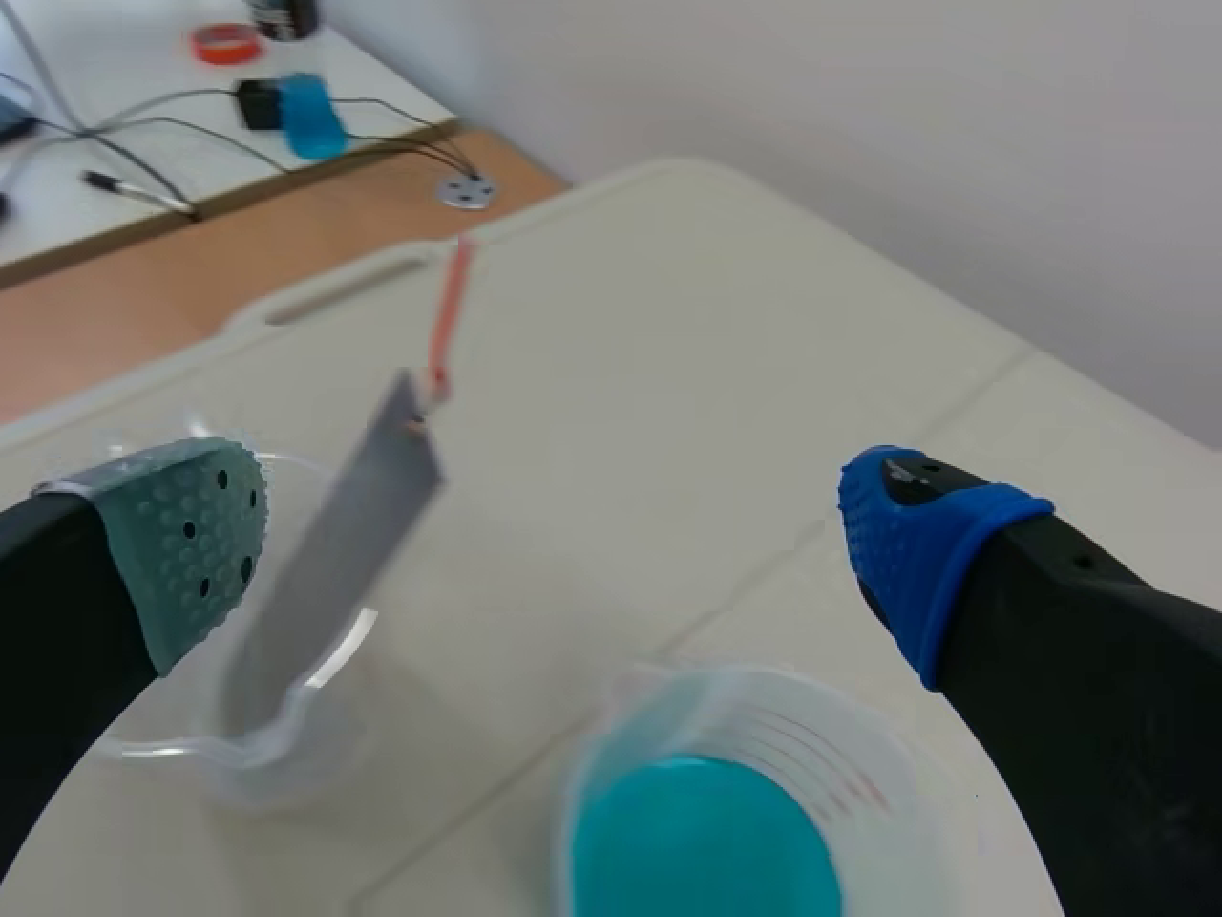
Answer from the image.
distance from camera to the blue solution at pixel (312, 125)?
about 85.1 centimeters
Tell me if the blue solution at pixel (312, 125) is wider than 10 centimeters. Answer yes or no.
no
